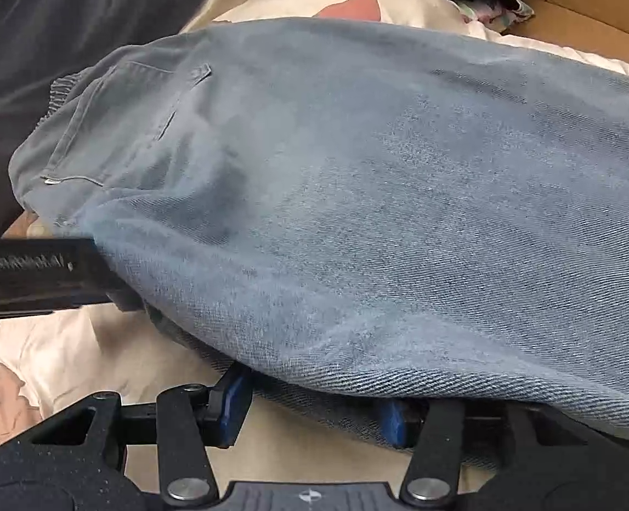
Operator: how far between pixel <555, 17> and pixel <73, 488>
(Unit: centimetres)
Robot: Roughly 52.4 centimetres in a straight line.
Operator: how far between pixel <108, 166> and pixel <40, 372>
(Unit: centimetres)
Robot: Roughly 18.4 centimetres in a straight line.
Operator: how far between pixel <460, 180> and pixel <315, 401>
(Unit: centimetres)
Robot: Roughly 13.5 centimetres in a straight line.
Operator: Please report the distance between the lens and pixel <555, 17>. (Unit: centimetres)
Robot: I'd say 33.7 centimetres.
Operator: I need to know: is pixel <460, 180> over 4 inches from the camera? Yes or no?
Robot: Yes.
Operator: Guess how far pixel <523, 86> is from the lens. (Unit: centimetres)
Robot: It's about 21.4 centimetres away.
